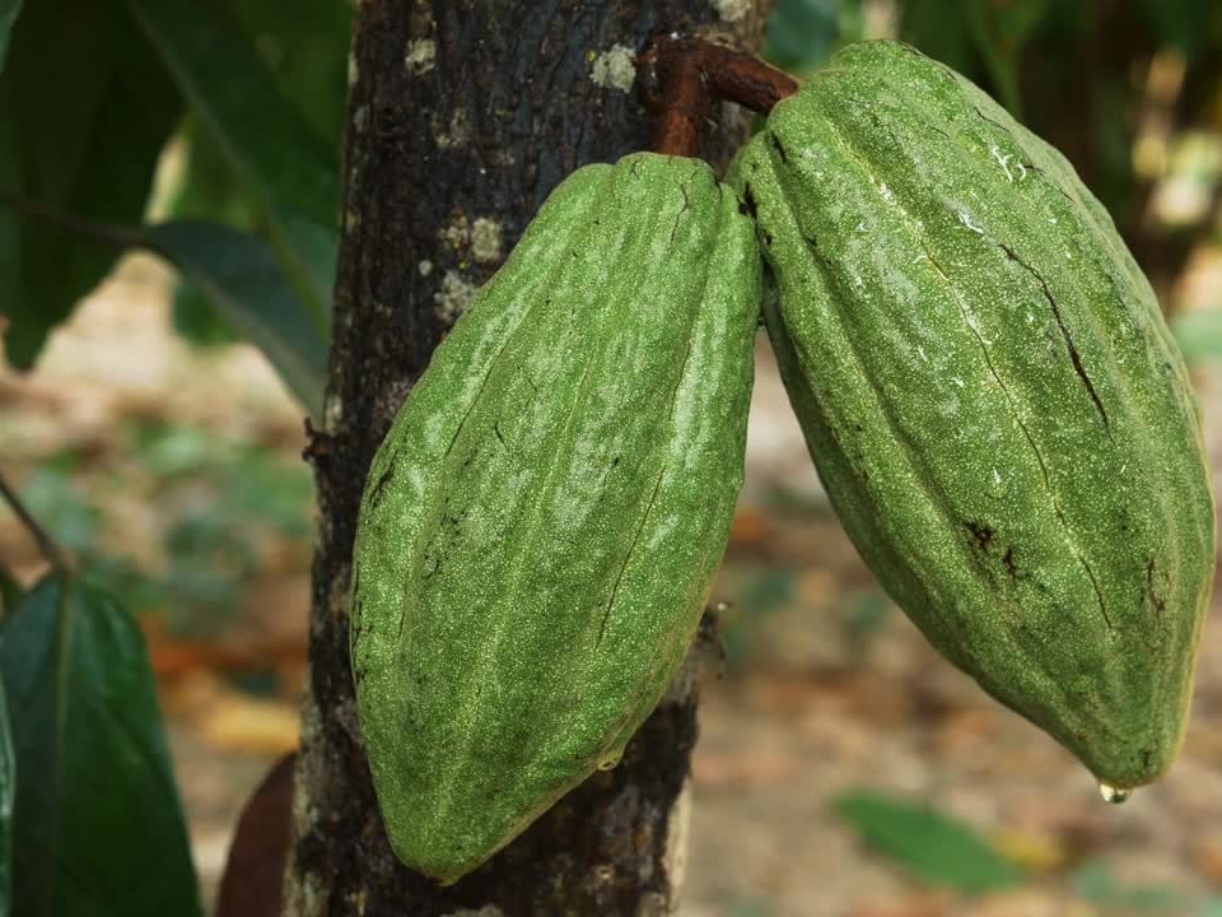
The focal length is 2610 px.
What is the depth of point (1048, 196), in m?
0.57
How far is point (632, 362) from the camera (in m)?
0.56
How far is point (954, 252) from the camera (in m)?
0.56
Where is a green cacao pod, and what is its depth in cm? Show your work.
Location: (989, 395)
Edge pixels: (833, 63), (1158, 773)
Size in the image = sqrt((1158 - 833)^2 + (773 - 63)^2) = 781 px
Actual size ≈ 17.0 cm
Distance = focal length * actual size / size in the image = 2610 * 17.0 / 781 = 56.8 cm
